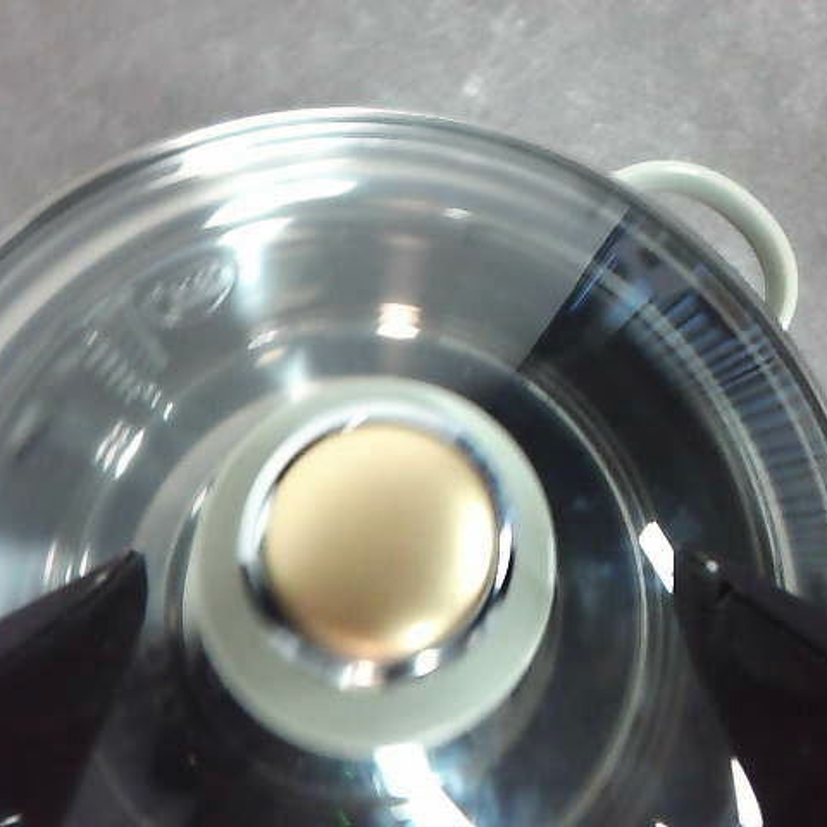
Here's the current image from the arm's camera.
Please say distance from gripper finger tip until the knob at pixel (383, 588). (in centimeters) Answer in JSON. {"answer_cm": 0.9}
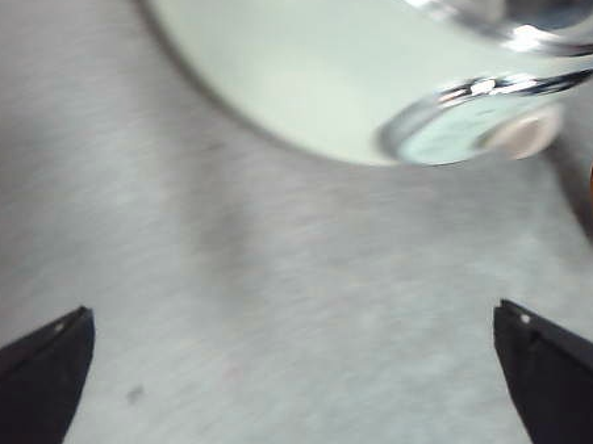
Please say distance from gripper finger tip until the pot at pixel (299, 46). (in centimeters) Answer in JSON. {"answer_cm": 13.5}
